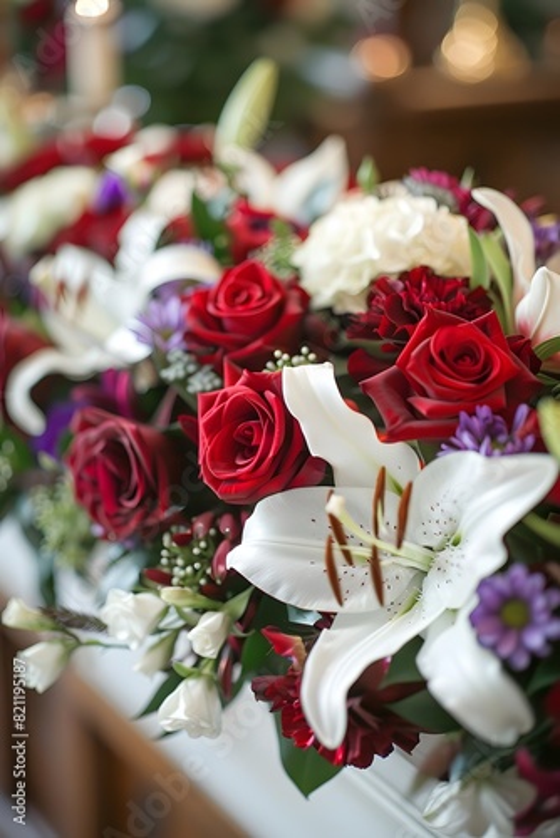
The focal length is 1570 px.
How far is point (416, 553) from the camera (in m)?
0.755
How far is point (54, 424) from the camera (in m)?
1.066
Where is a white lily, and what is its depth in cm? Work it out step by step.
Position in the image: (94, 315)
Opposite edges: (5, 396), (191, 245)
Span in pixels = √((191 − 5)² + (396 − 245)²) = 240 px
Actual span ≈ 16.5 cm
Distance from the camera = focal length × actual span ÷ span in pixels = 1570 × 16.5 ÷ 240 = 107.9 cm
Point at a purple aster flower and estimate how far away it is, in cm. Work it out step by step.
Position in the image: (492, 433)
Opposite edges: (441, 446), (534, 434)
Span in pixels = √((534 − 441)² + (446 − 434)²) = 94 px
Actual span ≈ 4.3 cm
Distance from the camera = focal length × actual span ÷ span in pixels = 1570 × 4.3 ÷ 94 = 71.8 cm
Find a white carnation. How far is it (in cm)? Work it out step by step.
Position in the image: (378, 247)
Opposite edges: (297, 267), (466, 223)
Span in pixels = √((466 − 297)² + (267 − 223)²) = 175 px
Actual span ≈ 10.2 cm
Distance from the camera = focal length × actual span ÷ span in pixels = 1570 × 10.2 ÷ 175 = 91.5 cm
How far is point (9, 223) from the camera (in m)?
1.371
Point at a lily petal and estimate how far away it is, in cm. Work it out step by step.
Position in the image: (351, 661)
Opposite edges: (307, 721), (420, 574)
Span in pixels = √((420 − 307)² + (721 − 574)²) = 185 px
Actual span ≈ 8.6 cm
Distance from the camera = focal length × actual span ÷ span in pixels = 1570 × 8.6 ÷ 185 = 73.0 cm
